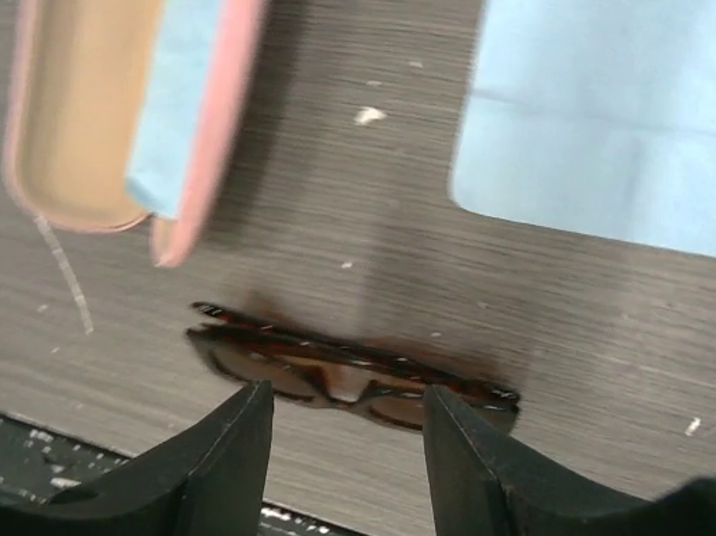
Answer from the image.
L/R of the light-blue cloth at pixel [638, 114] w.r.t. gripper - right
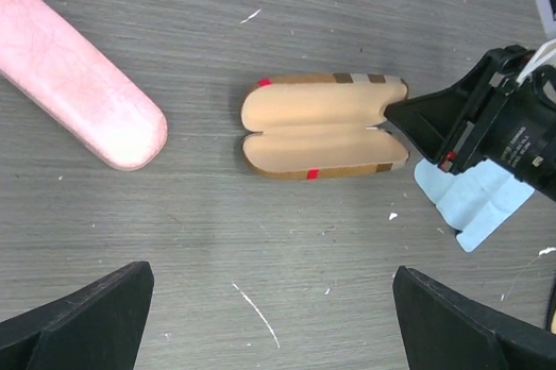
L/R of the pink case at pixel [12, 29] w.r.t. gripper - left
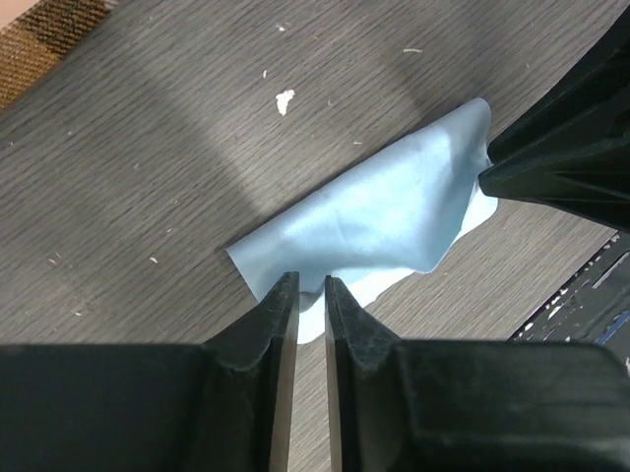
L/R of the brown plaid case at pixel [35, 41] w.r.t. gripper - left
